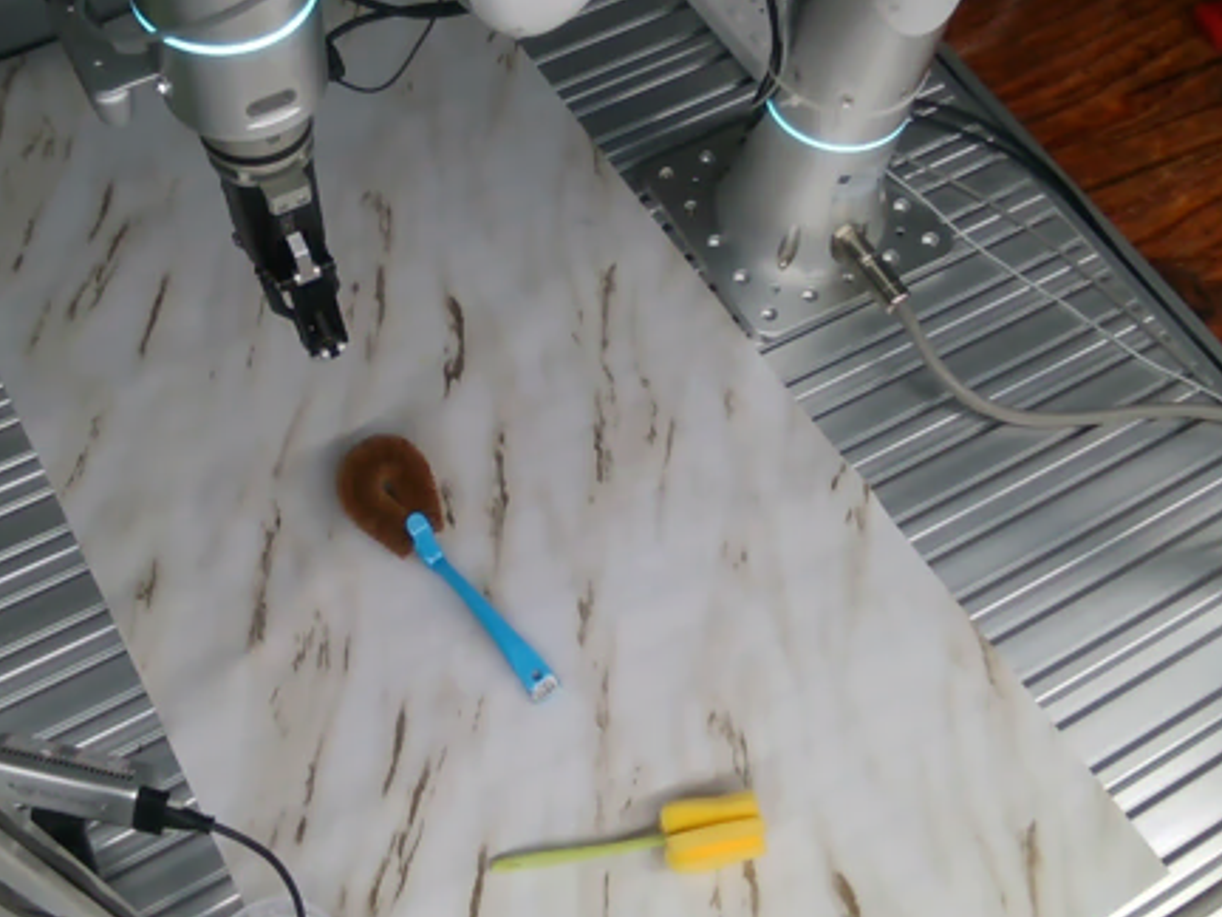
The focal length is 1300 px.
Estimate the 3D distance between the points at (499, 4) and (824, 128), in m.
0.51
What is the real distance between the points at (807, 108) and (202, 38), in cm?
56.2
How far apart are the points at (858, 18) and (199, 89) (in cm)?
51.4
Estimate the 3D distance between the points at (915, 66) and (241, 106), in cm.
55.8
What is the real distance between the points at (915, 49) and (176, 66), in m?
0.58
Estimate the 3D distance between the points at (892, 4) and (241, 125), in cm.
49.4
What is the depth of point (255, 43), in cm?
68.7
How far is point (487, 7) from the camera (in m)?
0.64
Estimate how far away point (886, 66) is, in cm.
99.9
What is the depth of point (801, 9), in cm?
101.2
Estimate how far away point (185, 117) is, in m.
0.74
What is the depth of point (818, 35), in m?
1.00
